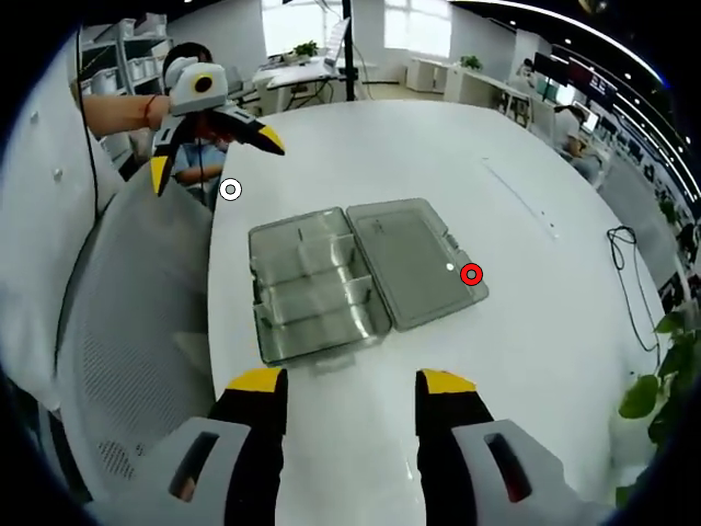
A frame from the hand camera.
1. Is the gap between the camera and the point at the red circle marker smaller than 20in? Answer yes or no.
yes
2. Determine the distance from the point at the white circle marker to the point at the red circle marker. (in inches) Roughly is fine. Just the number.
17
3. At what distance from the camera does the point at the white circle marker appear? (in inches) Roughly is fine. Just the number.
15
